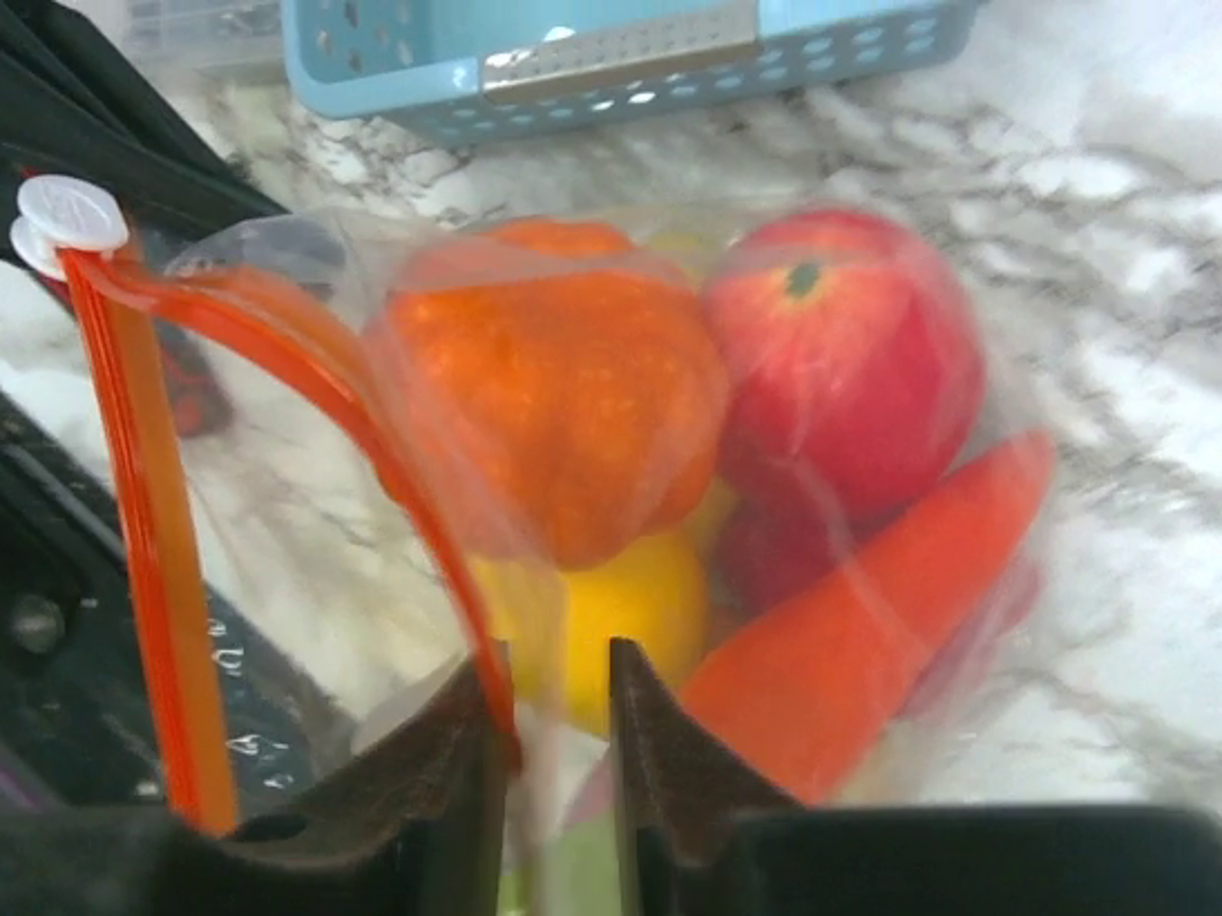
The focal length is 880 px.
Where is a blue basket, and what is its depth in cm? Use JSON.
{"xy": [465, 72], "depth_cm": 24.9}
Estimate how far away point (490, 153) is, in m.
0.337
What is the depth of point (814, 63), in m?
0.274
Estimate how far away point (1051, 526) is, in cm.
29.1
